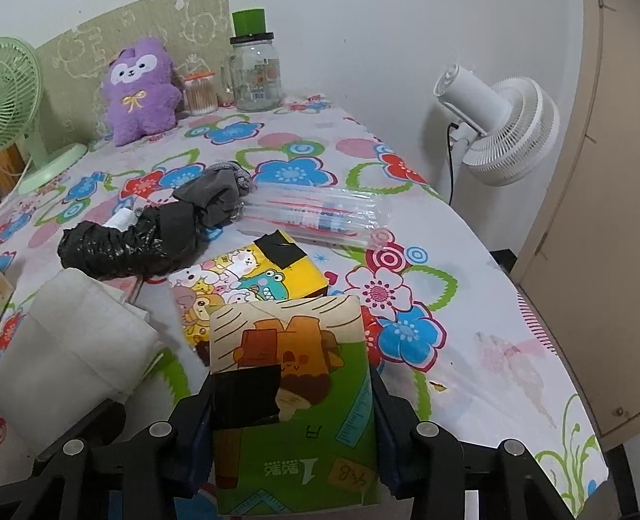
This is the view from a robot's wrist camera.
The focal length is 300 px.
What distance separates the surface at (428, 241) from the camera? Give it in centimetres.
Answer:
21.3 centimetres
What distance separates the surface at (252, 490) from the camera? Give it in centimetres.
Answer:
6.9 centimetres
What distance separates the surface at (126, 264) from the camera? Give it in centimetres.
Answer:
16.7 centimetres
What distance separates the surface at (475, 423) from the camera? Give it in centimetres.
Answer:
11.6 centimetres
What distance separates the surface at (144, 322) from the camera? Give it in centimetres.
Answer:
12.1 centimetres
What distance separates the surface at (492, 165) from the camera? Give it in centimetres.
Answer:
53.6 centimetres
